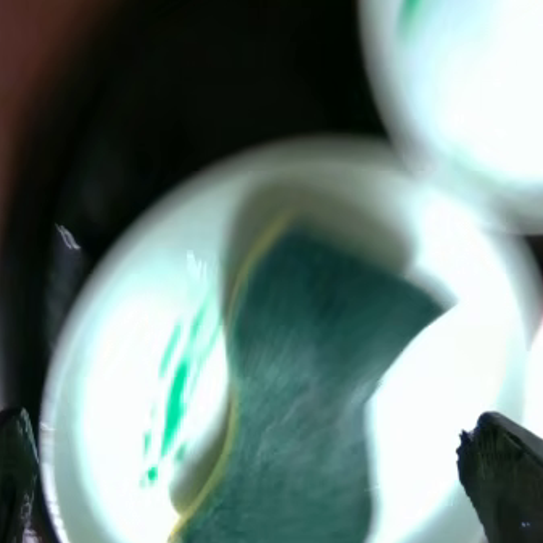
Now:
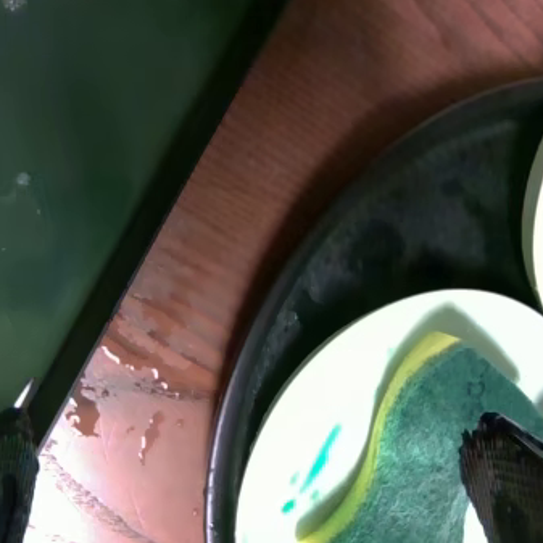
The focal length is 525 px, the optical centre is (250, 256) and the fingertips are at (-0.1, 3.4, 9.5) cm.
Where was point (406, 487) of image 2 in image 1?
[272, 421]
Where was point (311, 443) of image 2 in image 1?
[156, 388]
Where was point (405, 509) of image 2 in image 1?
[277, 449]
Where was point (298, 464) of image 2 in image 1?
[148, 422]
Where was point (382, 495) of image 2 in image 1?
[247, 438]
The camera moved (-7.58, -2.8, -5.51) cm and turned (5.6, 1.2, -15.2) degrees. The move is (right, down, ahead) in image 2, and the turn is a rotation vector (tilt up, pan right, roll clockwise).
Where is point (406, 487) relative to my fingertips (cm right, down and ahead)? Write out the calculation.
In image 1: (272, 421)
Lens distortion: small
Corrected for the turn = (272, 421) rotated by (-5.6, -1.2, 15.2) degrees = (209, 477)
Disparity in x = 209 - 406 = -197 px
Pixels from centre = 209 - 250 = -41 px
Depth = (focal length * move right - pixels from centre * move ahead) / disparity = (525 * (-7.58) - (-41) * (-5.51)) / (-197) = (-3979.5 - 225.91) / (-197) = -4205.41 / (-197) = 21.3 cm
Right of the camera = (x - centre x) * depth / focal length = (406 - 250) * 21.3 / 525 = 6.3 cm
Down from the camera = (y - centre y) * depth / focal length = (487 - 256) * 21.3 / 525 = 9.4 cm
From the fingertips = (right, down, depth) - fingertips = (6.3, 9.4, 21.3) - (-0.1, 3.4, 9.5) = (6.4, 6.0, 11.8) cm
Would the fingertips close on that exact spot? no
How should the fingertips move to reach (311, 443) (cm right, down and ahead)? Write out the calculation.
In image 1: (156, 388)
Lens distortion: small
Corrected for the turn = (156, 388) rotated by (-5.6, -1.2, 15.2) degrees = (103, 412)
Disparity in x = 103 - 311 = -208 px
Pixels from centre = 103 - 250 = -147 px
Depth = (focal length * move right - pixels from centre * move ahead) / disparity = (525 * (-7.58) - (-147) * (-5.51)) / (-208) = (-3979.5 - 809.97) / (-208) = -4789.47 / (-208) = 23.0 cm
Right of the camera = (x - centre x) * depth / focal length = (311 - 250) * 23.0 / 525 = 2.7 cm
Down from the camera = (y - centre y) * depth / focal length = (443 - 256) * 23.0 / 525 = 8.2 cm
From the fingertips = (right, down, depth) - fingertips = (2.7, 8.2, 23.0) - (-0.1, 3.4, 9.5) = (2.8, 4.8, 13.5) cm
Would the fingertips close on that exact spot? no
